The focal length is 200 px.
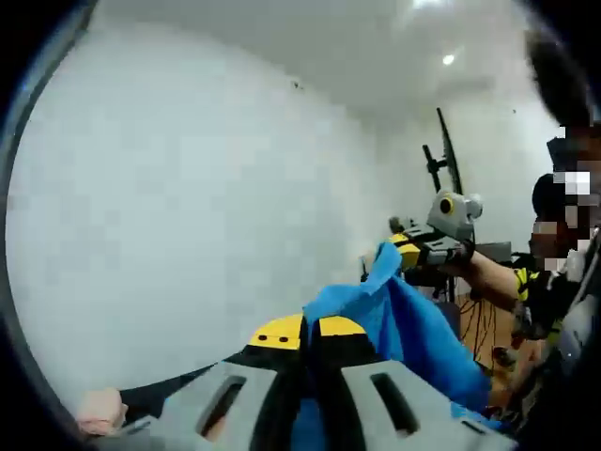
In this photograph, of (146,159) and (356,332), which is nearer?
(356,332)

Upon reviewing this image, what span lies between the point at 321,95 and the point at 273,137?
1015 mm

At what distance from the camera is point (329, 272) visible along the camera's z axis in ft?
3.632

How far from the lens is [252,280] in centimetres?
72.3

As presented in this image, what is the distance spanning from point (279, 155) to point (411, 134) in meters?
2.008

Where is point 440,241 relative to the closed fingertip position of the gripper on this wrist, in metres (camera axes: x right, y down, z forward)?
(0.203, -0.027, 0.118)

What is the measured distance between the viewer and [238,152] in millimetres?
783

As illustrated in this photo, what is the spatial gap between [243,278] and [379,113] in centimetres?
260.1

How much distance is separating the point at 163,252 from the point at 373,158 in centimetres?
235.5

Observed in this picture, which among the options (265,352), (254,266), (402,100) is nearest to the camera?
(265,352)

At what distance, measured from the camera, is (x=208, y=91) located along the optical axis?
27.06 inches

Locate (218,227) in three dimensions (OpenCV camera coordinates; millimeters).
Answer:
(-305, 6, 656)

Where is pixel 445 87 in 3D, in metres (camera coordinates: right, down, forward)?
(1.842, -1.807, 1.617)

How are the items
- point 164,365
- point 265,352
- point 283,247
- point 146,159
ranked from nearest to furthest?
1. point 265,352
2. point 164,365
3. point 146,159
4. point 283,247

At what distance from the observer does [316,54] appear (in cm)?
123.1

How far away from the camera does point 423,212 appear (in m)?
2.116

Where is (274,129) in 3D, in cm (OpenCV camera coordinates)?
(-16.4, -52.7, 98.5)

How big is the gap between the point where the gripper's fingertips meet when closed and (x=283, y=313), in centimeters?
76.0

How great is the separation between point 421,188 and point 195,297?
8.086 feet

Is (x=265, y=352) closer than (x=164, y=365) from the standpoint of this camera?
Yes

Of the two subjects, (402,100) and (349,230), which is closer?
(349,230)

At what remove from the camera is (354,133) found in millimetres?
1921

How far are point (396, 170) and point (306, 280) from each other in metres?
1.983

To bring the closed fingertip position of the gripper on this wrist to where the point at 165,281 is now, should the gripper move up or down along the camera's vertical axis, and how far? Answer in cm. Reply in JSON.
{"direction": "down", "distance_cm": 11.7}

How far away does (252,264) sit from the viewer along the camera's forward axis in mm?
738

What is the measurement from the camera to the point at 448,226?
0.832 ft

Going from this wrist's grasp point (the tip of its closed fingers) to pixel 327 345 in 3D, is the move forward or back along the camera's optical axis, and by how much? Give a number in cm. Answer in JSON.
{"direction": "back", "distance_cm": 4.9}
